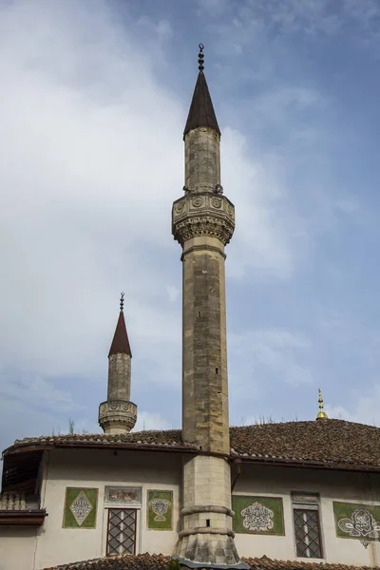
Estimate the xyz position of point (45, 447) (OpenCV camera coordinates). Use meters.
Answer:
(-3.18, 3.58, 15.95)

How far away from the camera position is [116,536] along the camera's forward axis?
16.0 m

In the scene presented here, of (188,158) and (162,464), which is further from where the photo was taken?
(188,158)

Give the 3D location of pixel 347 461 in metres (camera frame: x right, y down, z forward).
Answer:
(3.71, 4.16, 17.14)

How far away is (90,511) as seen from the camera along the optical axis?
16078 millimetres

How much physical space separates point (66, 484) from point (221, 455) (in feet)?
11.6

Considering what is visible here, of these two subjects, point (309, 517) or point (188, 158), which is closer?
point (309, 517)

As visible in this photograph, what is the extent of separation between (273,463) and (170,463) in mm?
2389

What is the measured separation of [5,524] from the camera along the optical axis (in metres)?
15.5

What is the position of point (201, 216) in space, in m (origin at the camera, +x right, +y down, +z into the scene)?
(0.32, -1.84, 19.45)

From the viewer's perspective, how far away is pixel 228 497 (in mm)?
16406

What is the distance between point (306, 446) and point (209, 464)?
338cm

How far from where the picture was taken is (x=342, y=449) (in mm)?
18438

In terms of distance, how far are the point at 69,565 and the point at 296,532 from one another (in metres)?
5.34

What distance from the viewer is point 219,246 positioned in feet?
64.1

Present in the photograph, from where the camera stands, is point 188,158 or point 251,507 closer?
point 251,507

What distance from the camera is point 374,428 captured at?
69.4 feet

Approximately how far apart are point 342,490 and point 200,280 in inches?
246

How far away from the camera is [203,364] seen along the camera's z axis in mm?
17625

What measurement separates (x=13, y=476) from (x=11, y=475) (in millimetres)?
95

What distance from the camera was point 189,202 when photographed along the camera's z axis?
19766 millimetres
